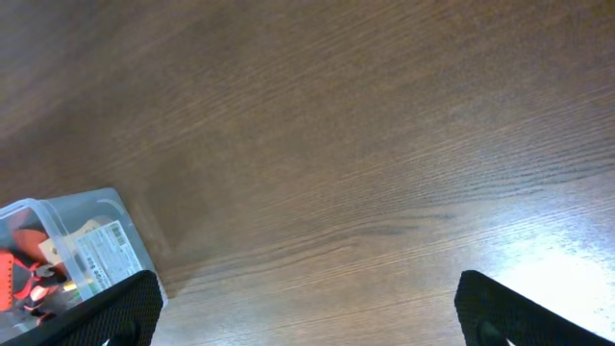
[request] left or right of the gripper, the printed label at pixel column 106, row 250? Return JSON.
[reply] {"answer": "left"}
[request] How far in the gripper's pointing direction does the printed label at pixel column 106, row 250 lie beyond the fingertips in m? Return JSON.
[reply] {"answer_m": 0.187}
